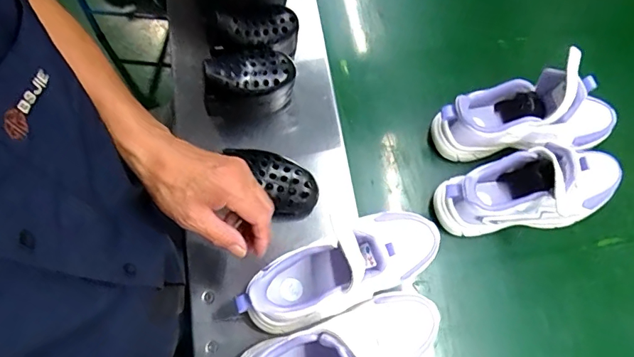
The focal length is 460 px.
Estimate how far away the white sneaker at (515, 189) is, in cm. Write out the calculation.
Edges: (434, 214), (621, 168)
Actual size across the view ≈ 25.2 cm
Size in pixels = √((621 - 434)² + (214 - 168)²) = 193 px
Depth = focal length · actual size / size in pixels = 460 · 25.2 / 193 = 60.1 cm
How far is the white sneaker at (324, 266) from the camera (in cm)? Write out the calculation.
Edges: (237, 310), (432, 222)
Actual size across the view ≈ 25.3 cm
Size in pixels = √((432 - 237)² + (310 - 222)²) = 214 px
Depth = focal length · actual size / size in pixels = 460 · 25.3 / 214 = 54.4 cm
